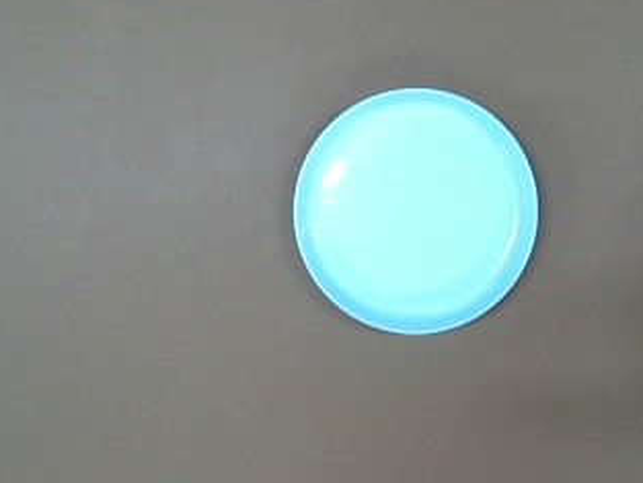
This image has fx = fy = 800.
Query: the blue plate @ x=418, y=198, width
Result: 18.5 centimeters.
